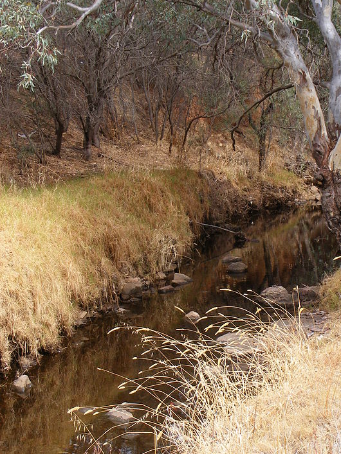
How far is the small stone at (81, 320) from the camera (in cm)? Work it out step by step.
Edge pixels: (86, 311), (77, 327)
Actual size ≈ 28.4 cm
Size in pixels = √((86 − 77)² + (327 − 311)²) = 18 px
Focal length ≈ 510 px
Distance = focal length × actual size ÷ size in pixels = 510 × 28.4 ÷ 18 = 804.7 cm
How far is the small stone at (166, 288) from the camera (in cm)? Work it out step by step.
Edge pixels: (158, 291), (174, 287)
Actual size ≈ 30.7 cm
Size in pixels = √((174 − 158)² + (291 − 287)²) = 16 px
Distance = focal length × actual size ÷ size in pixels = 510 × 30.7 ÷ 16 = 978.6 cm
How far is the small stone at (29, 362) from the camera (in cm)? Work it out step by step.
Edge pixels: (18, 362), (37, 362)
Actual size ≈ 23.8 cm
Size in pixels = 37 − 18 = 19 px
Distance = focal length × actual size ÷ size in pixels = 510 × 23.8 ÷ 19 = 638.8 cm
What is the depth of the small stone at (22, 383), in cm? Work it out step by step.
Edge pixels: (13, 388), (30, 380)
Actual size ≈ 22.3 cm
Size in pixels = √((30 − 13)² + (388 − 380)²) = 19 px
Distance = focal length × actual size ÷ size in pixels = 510 × 22.3 ÷ 19 = 598.6 cm
